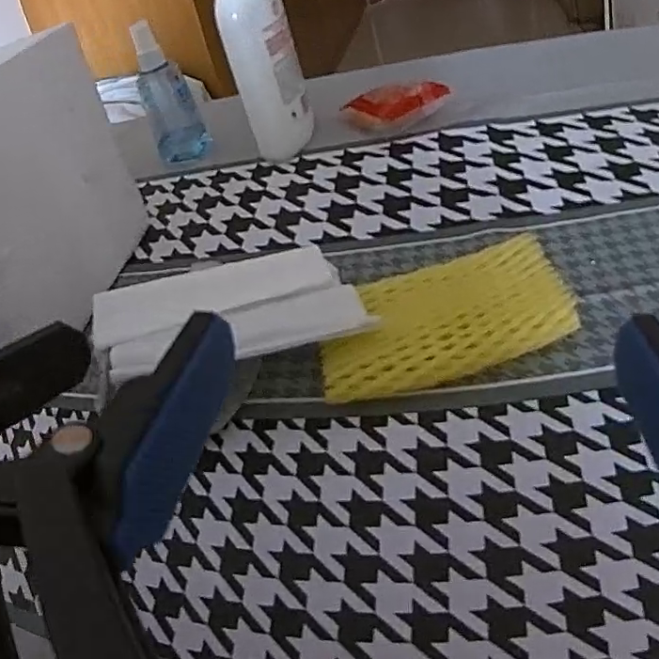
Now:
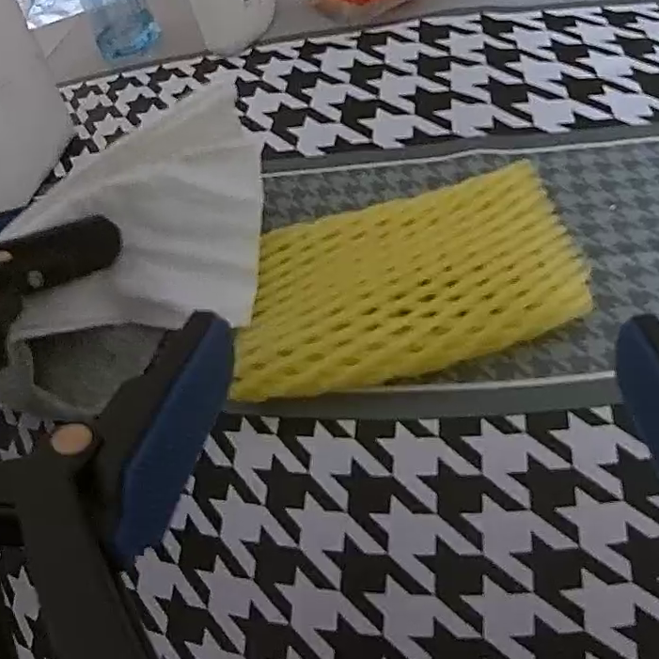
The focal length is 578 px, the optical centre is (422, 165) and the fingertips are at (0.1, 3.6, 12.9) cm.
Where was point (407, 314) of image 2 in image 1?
[450, 337]
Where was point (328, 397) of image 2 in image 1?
[396, 398]
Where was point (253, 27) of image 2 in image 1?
[299, 139]
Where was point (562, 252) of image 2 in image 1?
[557, 290]
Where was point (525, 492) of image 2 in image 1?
[543, 448]
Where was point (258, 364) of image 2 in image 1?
[346, 375]
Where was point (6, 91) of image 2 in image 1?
[94, 183]
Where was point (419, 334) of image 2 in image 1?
[460, 348]
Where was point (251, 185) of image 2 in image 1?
[327, 257]
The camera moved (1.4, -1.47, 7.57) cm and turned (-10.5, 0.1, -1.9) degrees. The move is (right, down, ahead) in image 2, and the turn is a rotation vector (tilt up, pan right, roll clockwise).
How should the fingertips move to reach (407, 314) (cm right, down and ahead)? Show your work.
In image 1: (450, 337)
Lens distortion: small
Corrected for the turn = (450, 337) rotated by (10.5, -0.1, 1.9) degrees = (444, 227)
Parallax in y = 227 - 314 = -87 px
Pixels from centre = 227 - 165 = 62 px
Depth = (focal length × move down - pixels from centre × move ahead) / parallax = (578 × (-1.47) - 62 × 7.57) / (-87) = (-849.66 - 469.34) / (-87) = -1319 / (-87) = 15.2 cm
Right of the camera = (x - centre x) × depth / focal length = (407 - 422) × 15.2 / 578 = -0.4 cm
Down from the camera = (y - centre y) × depth / focal length = (314 - 165) × 15.2 / 578 = 3.9 cm
From the fingertips = (right, down, depth) - fingertips = (-0.4, 3.9, 15.2) - (0.1, 3.6, 12.9) = (-0.5, 0.3, 2.3) cm
Between the fingers? no
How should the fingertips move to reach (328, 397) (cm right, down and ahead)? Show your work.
In image 1: (396, 398)
Lens distortion: noticeable, but triangulation still works here
Corrected for the turn = (396, 398) rotated by (10.5, -0.1, 1.9) degrees = (391, 281)
Parallax in y = 281 - 397 = -116 px
Pixels from centre = 281 - 165 = 116 px
Depth = (focal length × move down - pixels from centre × move ahead) / parallax = (578 × (-1.47) - 116 × 7.57) / (-116) = (-849.66 - 878.12) / (-116) = -1727.78 / (-116) = 14.9 cm
Right of the camera ≈ -2.6 cm
Down from the camera ≈ 6.4 cm
From the fingertips = (right, down, depth) - fingertips = (-2.6, 6.4, 14.9) - (0.1, 3.6, 12.9) = (-2.7, 2.8, 2.0) cm
Between the fingers? no
